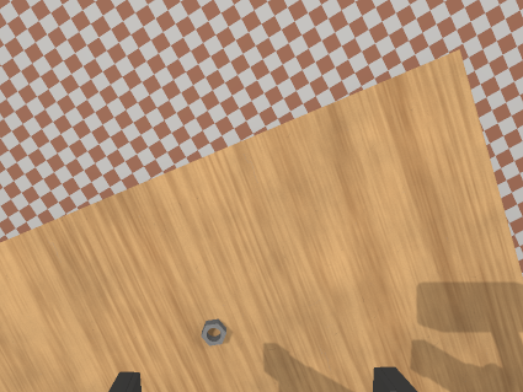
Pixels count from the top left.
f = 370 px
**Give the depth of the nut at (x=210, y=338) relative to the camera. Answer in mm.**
262 mm

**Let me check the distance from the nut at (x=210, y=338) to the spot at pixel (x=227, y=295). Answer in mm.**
34 mm

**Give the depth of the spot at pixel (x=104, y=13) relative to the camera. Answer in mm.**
242 mm

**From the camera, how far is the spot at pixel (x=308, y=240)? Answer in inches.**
10.5 in

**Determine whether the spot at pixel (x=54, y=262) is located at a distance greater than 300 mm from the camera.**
no

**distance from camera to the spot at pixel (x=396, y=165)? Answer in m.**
0.268 m

